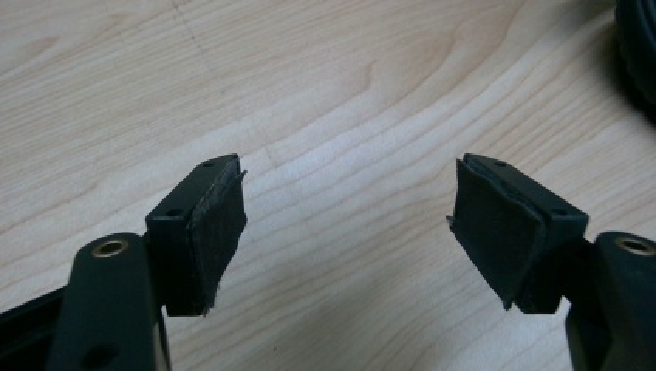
<question>Next, the distance between the surface at x=48, y=322 and the surface at x=237, y=299. I need it in cm.</question>
<answer>Roughly 6.4 centimetres.</answer>
<question>Which one is more in the foreground, the surface at x=48, y=322 or the surface at x=546, y=328?</question>
<answer>The surface at x=48, y=322, it seems.</answer>
<question>what is distance of the surface at x=107, y=246 to the camera
I need it in cm.</question>
<answer>Close to 7.0 centimetres.</answer>
<question>Which lies at the greater depth: the surface at x=605, y=104 or the surface at x=420, y=282?</question>
<answer>The surface at x=605, y=104 lies farther out.</answer>
<question>Estimate the camera's range to the surface at x=441, y=241. I need it in cm.</question>
<answer>Its depth is about 13.0 centimetres.</answer>
<question>need distance the surface at x=605, y=104 to the surface at x=441, y=241
I need it in cm.</question>
<answer>approx 10.9 centimetres</answer>
